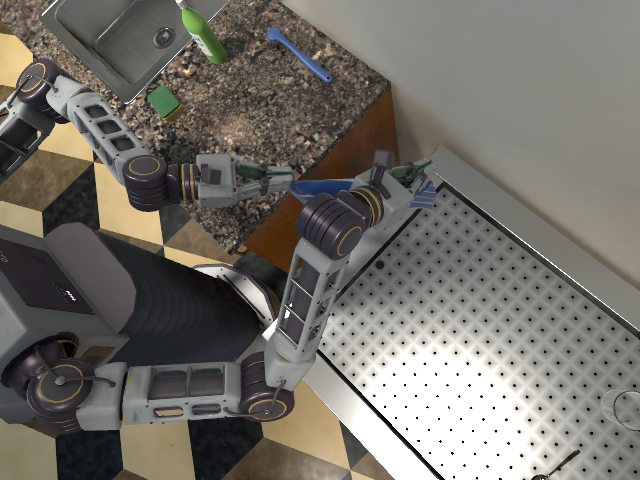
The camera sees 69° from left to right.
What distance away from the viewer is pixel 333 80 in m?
1.260

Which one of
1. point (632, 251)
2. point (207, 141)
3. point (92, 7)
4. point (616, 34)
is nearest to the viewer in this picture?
point (616, 34)

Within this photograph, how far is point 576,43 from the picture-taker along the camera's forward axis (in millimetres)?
657

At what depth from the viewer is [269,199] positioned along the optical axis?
1.214 m

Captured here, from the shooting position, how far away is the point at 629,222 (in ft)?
2.995

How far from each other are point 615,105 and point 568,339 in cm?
60.9

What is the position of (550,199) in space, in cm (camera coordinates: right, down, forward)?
(53.5, -9.4, 108.2)

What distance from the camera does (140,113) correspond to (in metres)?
1.369

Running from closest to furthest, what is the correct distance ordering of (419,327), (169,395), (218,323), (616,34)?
(616,34) → (169,395) → (419,327) → (218,323)

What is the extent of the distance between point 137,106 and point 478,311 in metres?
1.117

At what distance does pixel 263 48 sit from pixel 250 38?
0.187 feet

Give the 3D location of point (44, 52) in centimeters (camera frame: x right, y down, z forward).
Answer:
(-89.3, -60.8, 151.0)

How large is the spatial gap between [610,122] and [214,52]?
0.997 meters

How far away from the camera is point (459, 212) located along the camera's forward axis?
1.223 m

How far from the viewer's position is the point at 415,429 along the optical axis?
1.119m

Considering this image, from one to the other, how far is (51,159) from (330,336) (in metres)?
2.128

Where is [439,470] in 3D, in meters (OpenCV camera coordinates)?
(0.279, 0.538, 1.087)

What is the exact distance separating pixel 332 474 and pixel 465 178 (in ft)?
4.343

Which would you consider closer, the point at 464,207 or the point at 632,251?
the point at 632,251

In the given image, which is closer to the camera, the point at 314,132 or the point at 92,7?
the point at 314,132

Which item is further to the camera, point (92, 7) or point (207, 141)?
point (92, 7)

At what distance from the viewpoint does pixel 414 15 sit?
903mm

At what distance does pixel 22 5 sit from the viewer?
158.4 centimetres
